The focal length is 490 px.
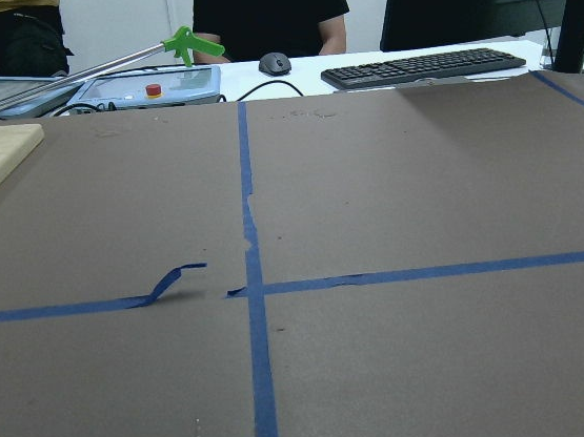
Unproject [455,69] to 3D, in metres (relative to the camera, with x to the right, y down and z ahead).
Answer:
(0.353, -0.323, 1.068)

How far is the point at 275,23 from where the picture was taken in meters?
1.577

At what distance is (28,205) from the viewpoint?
0.415 m

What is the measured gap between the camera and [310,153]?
0.489 meters

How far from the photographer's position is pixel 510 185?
1.361 feet

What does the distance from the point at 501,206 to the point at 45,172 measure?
0.417 metres

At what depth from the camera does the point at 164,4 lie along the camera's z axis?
2294mm

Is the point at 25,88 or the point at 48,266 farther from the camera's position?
the point at 25,88

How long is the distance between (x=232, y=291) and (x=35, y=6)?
159.8 centimetres

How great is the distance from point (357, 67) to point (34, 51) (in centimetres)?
90.6

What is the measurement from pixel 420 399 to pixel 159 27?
244.3 centimetres

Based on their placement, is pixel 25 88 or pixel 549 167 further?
pixel 25 88

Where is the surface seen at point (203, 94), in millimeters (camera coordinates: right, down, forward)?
(-172, -242, 942)

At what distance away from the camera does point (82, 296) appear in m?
0.306

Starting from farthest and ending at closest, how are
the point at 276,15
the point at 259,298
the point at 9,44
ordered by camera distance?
the point at 276,15 → the point at 9,44 → the point at 259,298

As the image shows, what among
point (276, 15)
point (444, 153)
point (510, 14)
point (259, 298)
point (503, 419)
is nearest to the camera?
point (503, 419)

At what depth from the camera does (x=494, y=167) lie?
0.446 meters

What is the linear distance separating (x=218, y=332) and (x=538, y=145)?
0.377 metres

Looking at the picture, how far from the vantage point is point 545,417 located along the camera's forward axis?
0.221 meters

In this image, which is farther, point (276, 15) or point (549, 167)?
point (276, 15)

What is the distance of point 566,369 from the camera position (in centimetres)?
24.5

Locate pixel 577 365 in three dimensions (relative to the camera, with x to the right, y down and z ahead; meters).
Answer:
(0.143, 0.074, 0.247)

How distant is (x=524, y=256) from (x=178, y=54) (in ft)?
3.193
